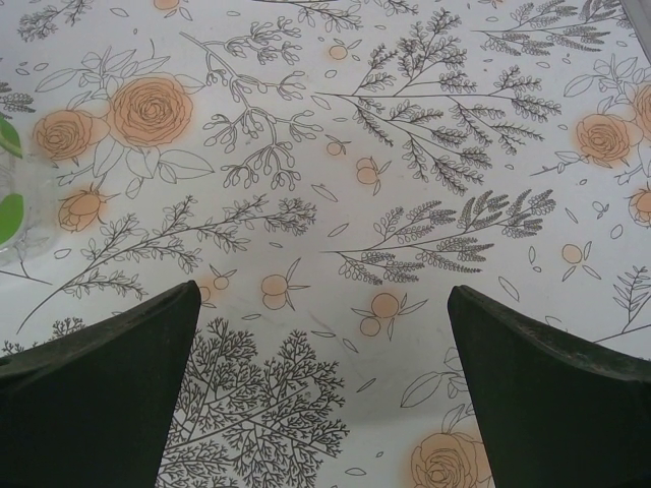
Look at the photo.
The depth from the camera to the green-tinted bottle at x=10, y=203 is 5.6 inches.
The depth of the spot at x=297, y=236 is 7.0 inches.
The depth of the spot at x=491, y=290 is 6.8 inches.
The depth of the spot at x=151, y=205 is 7.0 inches.
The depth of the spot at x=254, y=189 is 7.1 inches.
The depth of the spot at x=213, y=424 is 6.1 inches.
